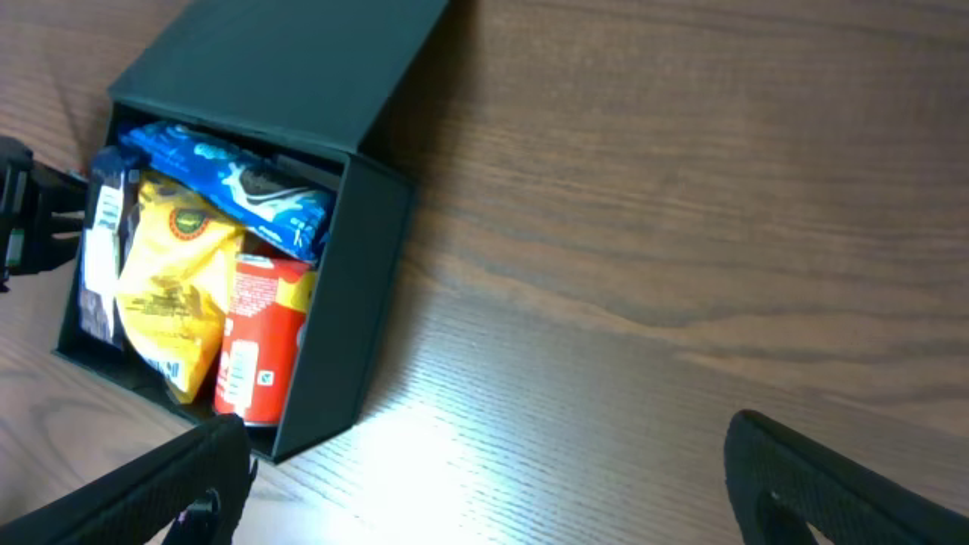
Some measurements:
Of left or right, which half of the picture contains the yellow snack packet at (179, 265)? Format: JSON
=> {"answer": "left"}
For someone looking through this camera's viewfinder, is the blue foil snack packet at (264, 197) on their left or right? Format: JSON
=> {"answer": "left"}
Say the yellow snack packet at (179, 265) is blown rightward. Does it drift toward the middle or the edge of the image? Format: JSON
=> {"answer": "the middle"}
